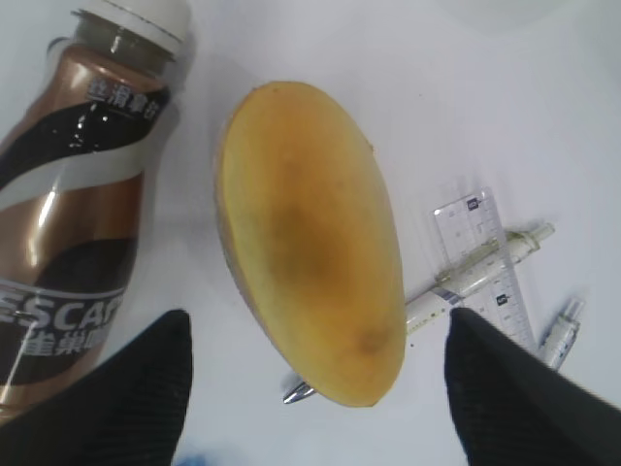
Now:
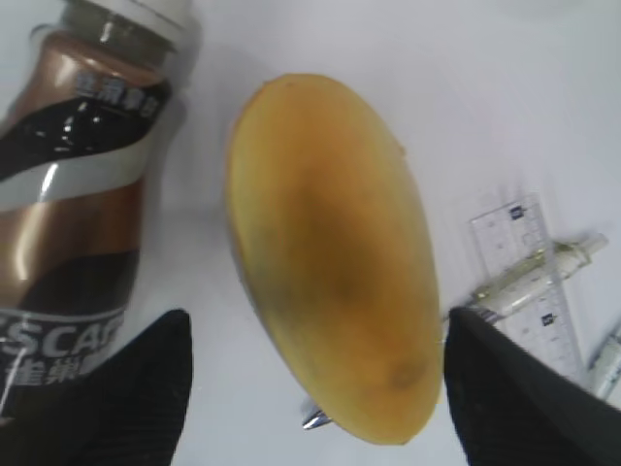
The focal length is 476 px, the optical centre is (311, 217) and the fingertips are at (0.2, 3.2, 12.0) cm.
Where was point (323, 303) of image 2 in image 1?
[302, 279]
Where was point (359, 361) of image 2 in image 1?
[332, 330]
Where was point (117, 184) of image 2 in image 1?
[121, 178]
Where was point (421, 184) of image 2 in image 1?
[389, 179]
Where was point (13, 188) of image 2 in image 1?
[30, 180]
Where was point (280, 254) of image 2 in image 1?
[265, 237]
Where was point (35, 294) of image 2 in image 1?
[47, 273]
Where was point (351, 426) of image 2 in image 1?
[325, 389]
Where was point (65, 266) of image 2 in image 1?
[74, 249]
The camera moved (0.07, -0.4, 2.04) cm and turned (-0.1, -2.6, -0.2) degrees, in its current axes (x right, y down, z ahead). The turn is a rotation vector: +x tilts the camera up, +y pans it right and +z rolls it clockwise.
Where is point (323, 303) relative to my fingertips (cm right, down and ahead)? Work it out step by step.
Same point in image 1: (302, 279)
Lens distortion: small
With the camera's turn undone = (302, 279) rotated by (0.1, 2.6, 0.2) degrees = (323, 278)
Shift in y = 278 - 303 = -25 px
Pixels from centre = 278 - 217 = 61 px
Depth = (focal length * move down - pixels from centre * move ahead) / shift = (476 * (-0.4) - 61 * 2.04) / (-25) = (-190.4 - 124.44) / (-25) = -314.84 / (-25) = 12.6 cm
Right of the camera = (x - centre x) * depth / focal length = (323 - 311) * 12.6 / 476 = 0.3 cm
Down from the camera = (y - centre y) * depth / focal length = (303 - 217) * 12.6 / 476 = 2.3 cm
From the fingertips = (right, down, depth) - fingertips = (0.3, 2.3, 12.6) - (0.2, 3.2, 12.0) = (0.1, -0.9, 0.6) cm
Is that point where the fingertips would close? maybe
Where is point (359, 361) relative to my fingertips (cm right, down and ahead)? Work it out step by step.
Same point in image 1: (332, 330)
Lens distortion: small
With the camera's turn undone = (332, 330) rotated by (0.1, 2.6, 0.2) degrees = (353, 330)
Shift in y = 330 - 361 = -31 px
Pixels from centre = 330 - 217 = 113 px
Depth = (focal length * move down - pixels from centre * move ahead) / shift = (476 * (-0.4) - 113 * 2.04) / (-31) = (-190.4 - 230.52) / (-31) = -420.92 / (-31) = 13.6 cm
Right of the camera = (x - centre x) * depth / focal length = (359 - 311) * 13.6 / 476 = 1.4 cm
Down from the camera = (y - centre y) * depth / focal length = (361 - 217) * 13.6 / 476 = 4.1 cm
From the fingertips = (right, down, depth) - fingertips = (1.4, 4.1, 13.6) - (0.2, 3.2, 12.0) = (1.2, 0.9, 1.6) cm
Is that point where the fingertips would close? maybe
